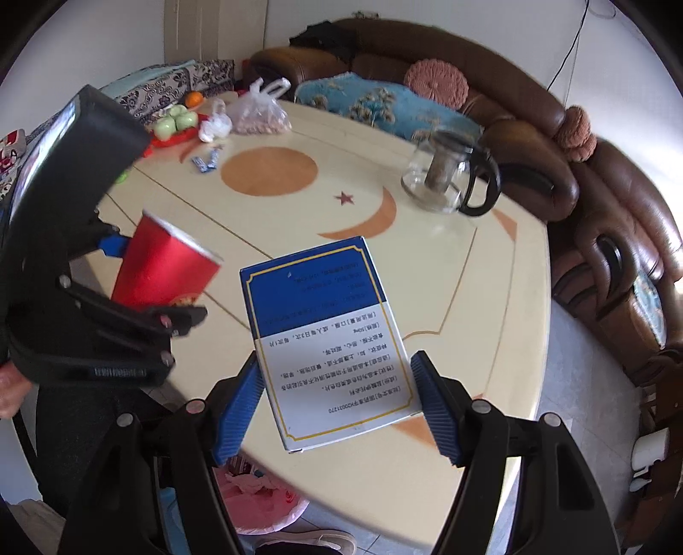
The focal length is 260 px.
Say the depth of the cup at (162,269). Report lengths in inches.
Approximately 5.0 in.

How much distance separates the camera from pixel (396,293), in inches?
Approximately 14.4 in.

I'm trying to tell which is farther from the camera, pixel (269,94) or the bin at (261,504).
Pixel (269,94).

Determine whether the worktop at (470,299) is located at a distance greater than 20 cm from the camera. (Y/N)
Y.

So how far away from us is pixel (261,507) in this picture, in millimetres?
Approximately 401 mm.

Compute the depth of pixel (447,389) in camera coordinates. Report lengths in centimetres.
Approximately 8.2 cm.

